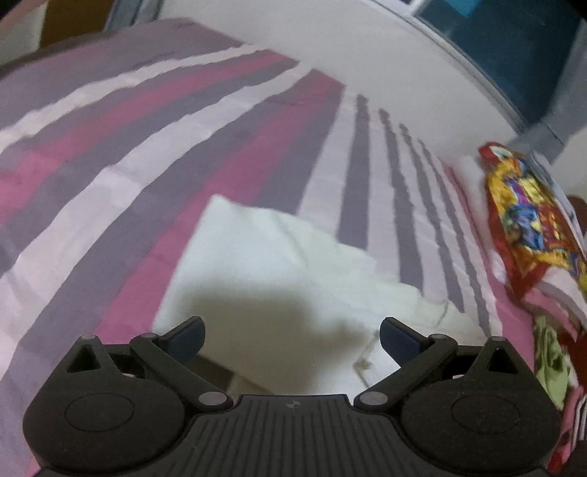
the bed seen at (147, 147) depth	26.5 centimeters
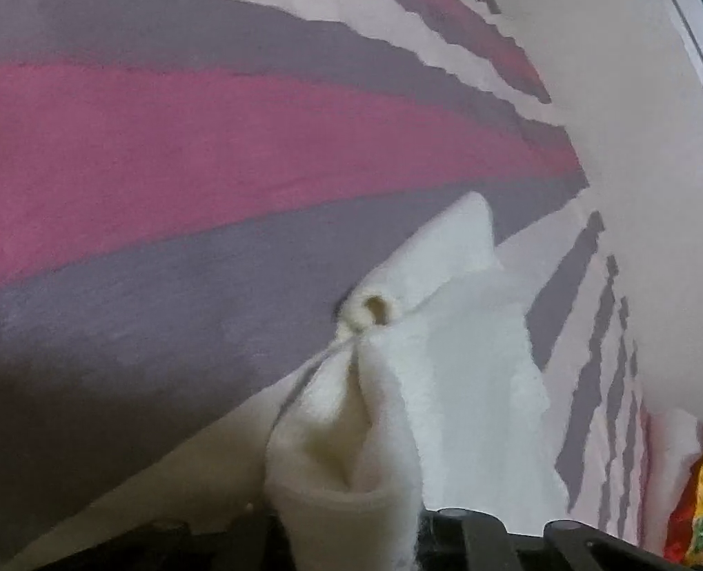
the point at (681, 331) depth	104.4 centimeters
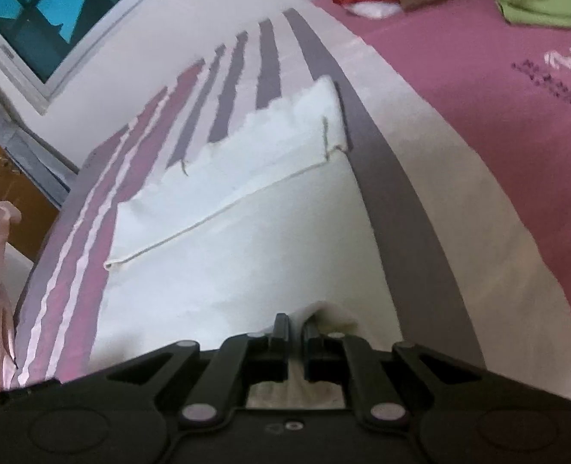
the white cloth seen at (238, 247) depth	30.8 centimeters
